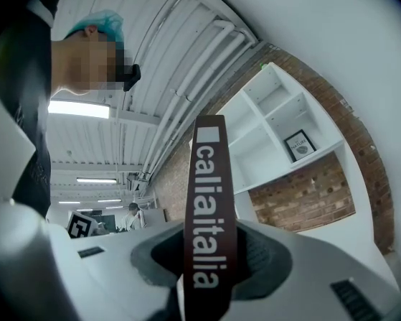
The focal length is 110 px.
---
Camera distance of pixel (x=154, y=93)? ~5 ft
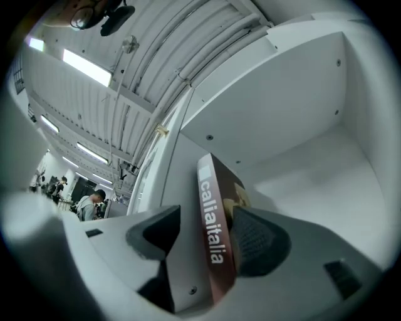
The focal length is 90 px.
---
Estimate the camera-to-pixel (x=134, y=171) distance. ~8 ft
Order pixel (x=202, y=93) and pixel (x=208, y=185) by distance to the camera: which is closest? pixel (x=208, y=185)
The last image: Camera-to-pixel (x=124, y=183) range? ~10 ft
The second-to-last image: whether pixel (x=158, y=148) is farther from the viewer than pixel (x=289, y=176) yes
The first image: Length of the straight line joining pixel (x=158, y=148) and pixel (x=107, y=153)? ~5 ft
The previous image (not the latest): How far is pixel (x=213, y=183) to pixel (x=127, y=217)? ~7 ft
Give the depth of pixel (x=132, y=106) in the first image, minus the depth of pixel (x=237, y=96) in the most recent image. 5 ft
